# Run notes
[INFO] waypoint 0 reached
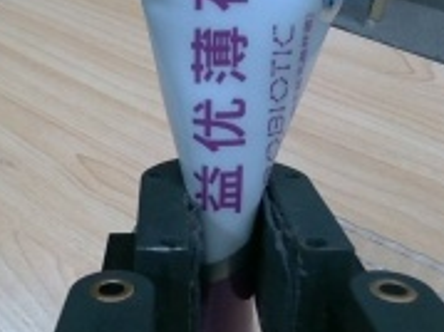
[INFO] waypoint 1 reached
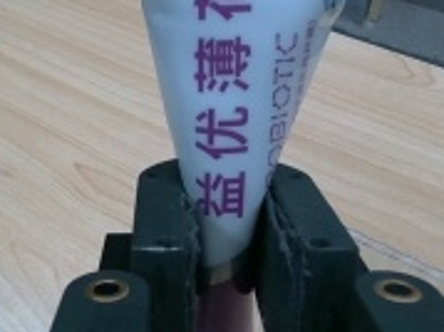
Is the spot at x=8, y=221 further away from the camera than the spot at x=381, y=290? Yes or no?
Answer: yes
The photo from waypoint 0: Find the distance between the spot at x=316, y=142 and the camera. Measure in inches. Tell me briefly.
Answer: 11.7 inches or so.
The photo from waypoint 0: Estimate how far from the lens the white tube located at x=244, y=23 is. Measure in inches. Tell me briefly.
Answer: 3.0 inches, roughly.
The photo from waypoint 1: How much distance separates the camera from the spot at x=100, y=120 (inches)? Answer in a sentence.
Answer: It's 12.0 inches away.
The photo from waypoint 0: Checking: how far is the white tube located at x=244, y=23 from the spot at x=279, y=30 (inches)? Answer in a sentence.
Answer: It's about 0.2 inches.
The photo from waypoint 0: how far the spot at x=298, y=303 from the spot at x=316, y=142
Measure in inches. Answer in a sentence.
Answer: That's roughly 8.9 inches.
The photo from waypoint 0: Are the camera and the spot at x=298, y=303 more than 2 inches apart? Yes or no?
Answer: yes
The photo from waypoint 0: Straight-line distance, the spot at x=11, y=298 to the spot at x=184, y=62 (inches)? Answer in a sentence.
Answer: The distance is about 7.4 inches.
